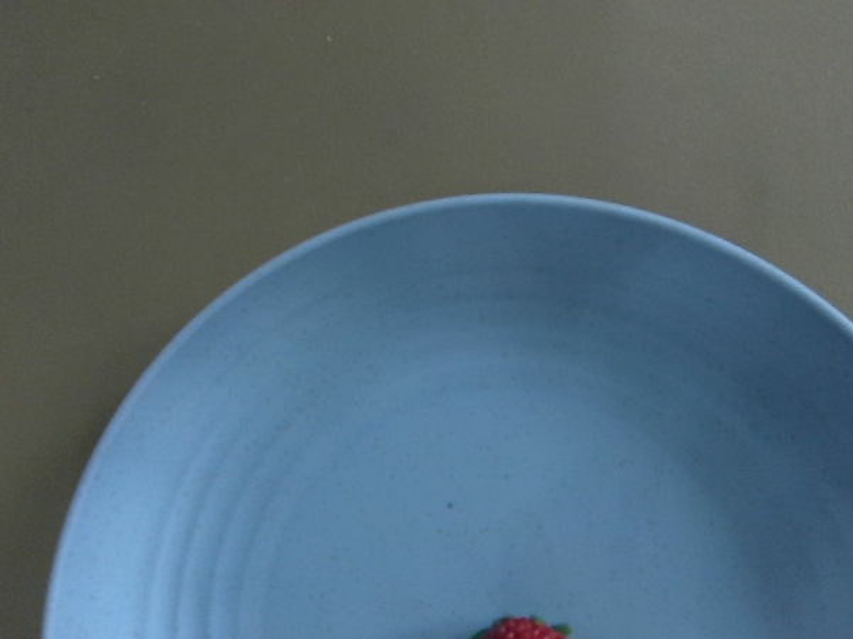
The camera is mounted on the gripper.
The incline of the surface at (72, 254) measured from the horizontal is 0 degrees.
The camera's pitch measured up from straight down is 12 degrees.
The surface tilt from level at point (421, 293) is 42 degrees.
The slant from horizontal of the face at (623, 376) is 14 degrees.
